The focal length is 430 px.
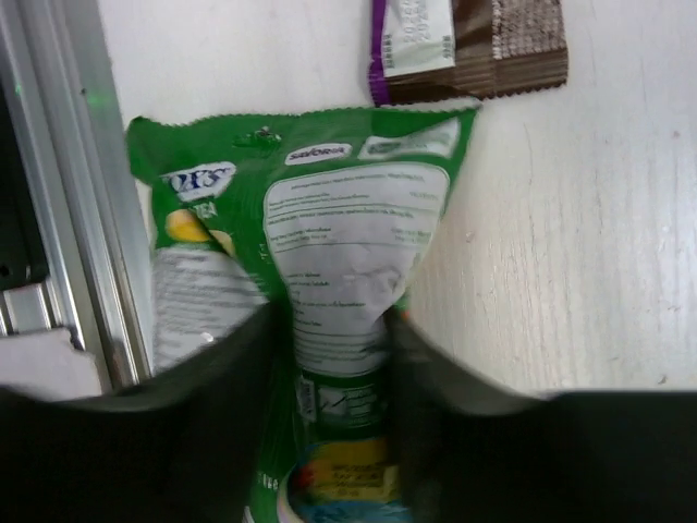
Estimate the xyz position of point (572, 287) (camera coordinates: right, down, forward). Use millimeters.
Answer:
(76, 7, 144)

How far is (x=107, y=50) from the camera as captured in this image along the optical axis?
17.9 cm

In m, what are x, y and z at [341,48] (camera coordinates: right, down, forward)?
(-0.003, -0.079, 0.152)

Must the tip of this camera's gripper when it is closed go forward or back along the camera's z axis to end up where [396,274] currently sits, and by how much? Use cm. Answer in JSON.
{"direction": "back", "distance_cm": 3.1}

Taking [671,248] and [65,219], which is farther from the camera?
[65,219]

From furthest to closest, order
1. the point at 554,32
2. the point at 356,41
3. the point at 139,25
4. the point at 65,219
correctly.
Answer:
the point at 65,219
the point at 139,25
the point at 356,41
the point at 554,32

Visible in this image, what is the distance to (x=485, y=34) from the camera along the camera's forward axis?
0.130m

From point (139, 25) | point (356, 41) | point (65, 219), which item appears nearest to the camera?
point (356, 41)

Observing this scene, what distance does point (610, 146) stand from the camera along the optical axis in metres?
0.135

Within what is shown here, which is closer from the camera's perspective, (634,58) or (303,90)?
(634,58)

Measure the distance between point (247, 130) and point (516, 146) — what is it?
9.4cm

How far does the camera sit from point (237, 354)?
3.81 inches

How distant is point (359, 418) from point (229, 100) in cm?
12.8

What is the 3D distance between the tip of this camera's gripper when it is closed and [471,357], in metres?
0.054

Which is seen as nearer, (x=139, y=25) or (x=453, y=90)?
(x=453, y=90)

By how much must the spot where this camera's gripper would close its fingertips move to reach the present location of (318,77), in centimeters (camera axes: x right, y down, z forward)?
(-0.5, -8.6, 0.7)

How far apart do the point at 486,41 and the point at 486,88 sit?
0.045 feet

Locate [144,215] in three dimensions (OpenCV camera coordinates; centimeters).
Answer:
(-8.8, -2.3, 18.3)

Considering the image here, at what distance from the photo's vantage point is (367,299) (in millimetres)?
117

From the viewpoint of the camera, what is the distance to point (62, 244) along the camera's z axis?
19.8 cm

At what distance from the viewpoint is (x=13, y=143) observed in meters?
0.196

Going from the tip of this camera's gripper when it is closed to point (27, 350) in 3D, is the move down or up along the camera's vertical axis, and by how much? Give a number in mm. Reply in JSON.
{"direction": "down", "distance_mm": 25}

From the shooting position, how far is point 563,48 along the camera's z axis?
0.427ft

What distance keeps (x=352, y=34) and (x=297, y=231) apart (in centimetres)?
7.9

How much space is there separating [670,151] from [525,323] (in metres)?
0.070

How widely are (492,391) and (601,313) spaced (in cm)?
8.9

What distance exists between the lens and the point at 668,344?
0.139 m
